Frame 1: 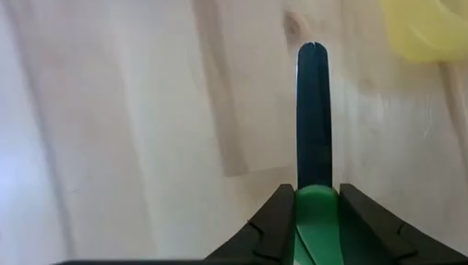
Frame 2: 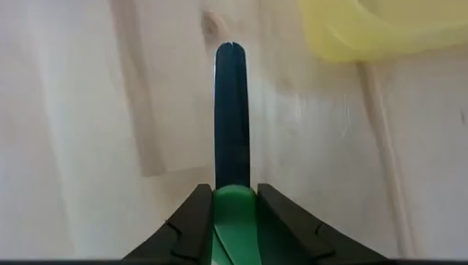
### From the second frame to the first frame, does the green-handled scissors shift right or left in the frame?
Right.

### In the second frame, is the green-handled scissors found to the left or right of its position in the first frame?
Left.

